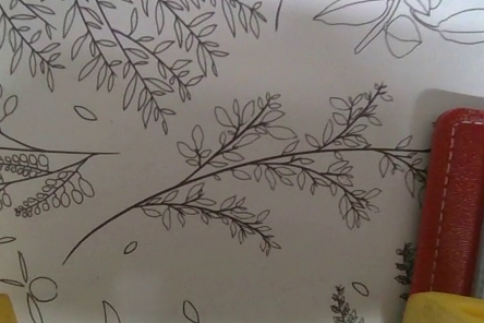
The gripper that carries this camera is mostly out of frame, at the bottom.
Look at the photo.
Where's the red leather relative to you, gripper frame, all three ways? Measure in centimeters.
right: 5.6, then up: 3.3, then forward: 2.2
